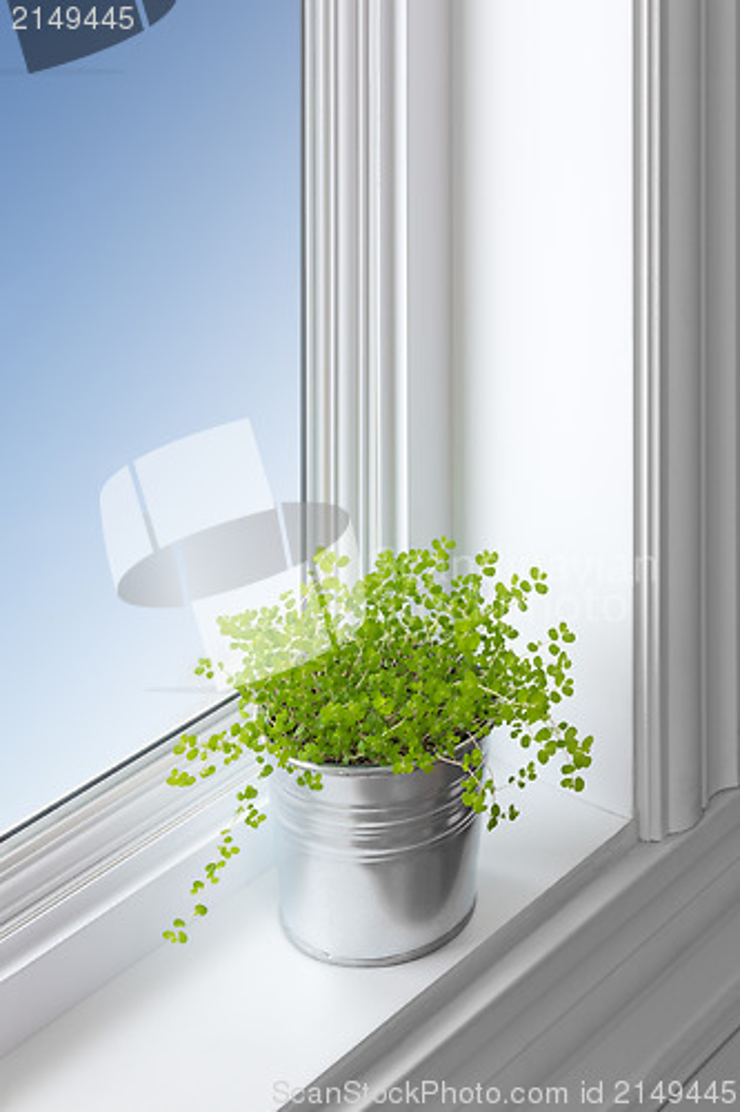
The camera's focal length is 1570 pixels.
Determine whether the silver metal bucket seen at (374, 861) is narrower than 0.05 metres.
No

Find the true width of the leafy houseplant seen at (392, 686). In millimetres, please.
I'd estimate 230 millimetres.

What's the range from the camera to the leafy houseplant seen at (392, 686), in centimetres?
That's 85.9 centimetres.

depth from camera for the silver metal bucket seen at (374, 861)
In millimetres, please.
850 millimetres from the camera.

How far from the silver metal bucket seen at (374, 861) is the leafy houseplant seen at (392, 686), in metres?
~0.095 metres

